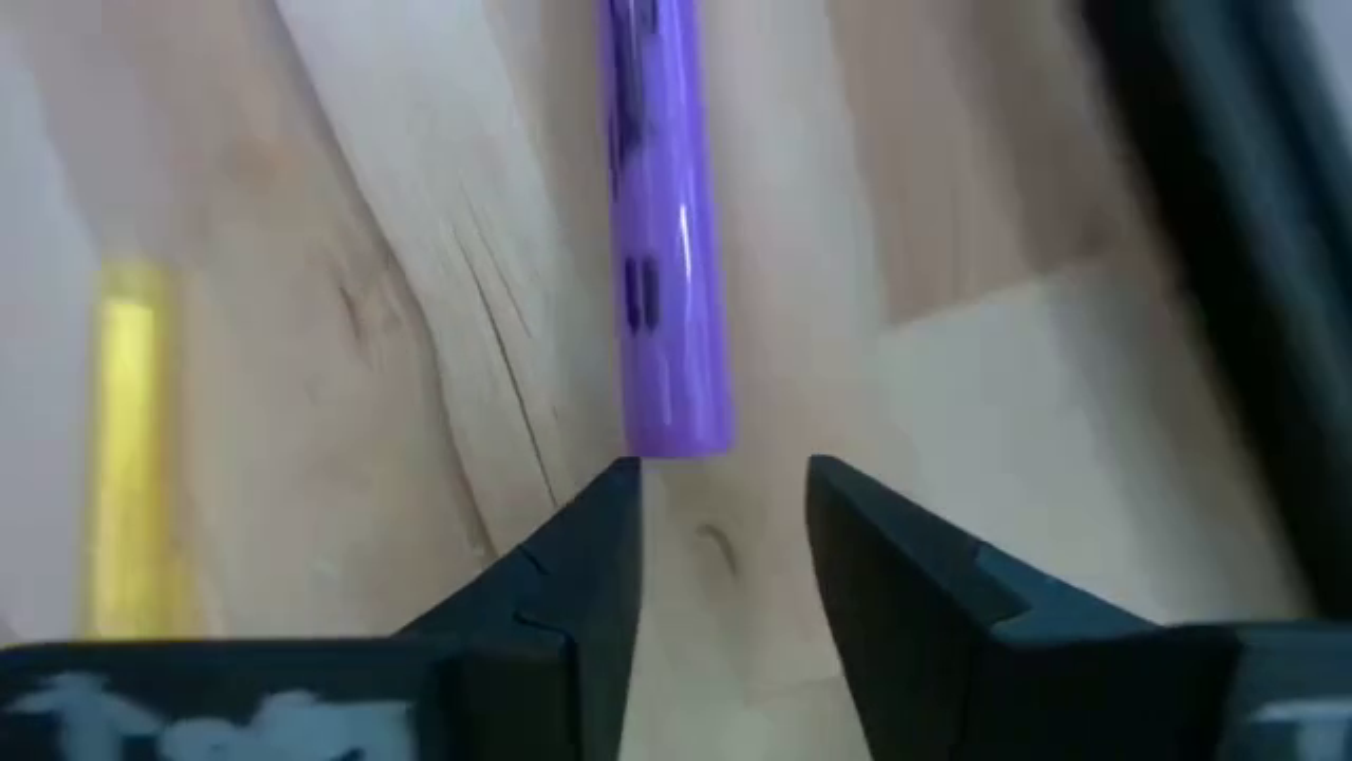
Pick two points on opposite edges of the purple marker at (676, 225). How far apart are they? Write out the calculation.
Physical size ~ 1.6 cm
Edges: (614, 231), (713, 223)
Apparent size = sqrt((713 - 614)**2 + (231 - 223)**2) = 99 px
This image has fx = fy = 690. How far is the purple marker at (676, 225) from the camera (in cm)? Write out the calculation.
Distance = focal length * physical size / apparent size = 690 * 1.6 / 99 = 11.2 cm
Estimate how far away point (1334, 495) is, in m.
0.105
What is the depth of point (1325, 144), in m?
0.100
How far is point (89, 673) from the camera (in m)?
0.034
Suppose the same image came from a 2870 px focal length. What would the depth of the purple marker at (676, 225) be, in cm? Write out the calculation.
Distance = focal length * physical size / apparent size = 2870 * 1.6 / 99 = 46.4 cm
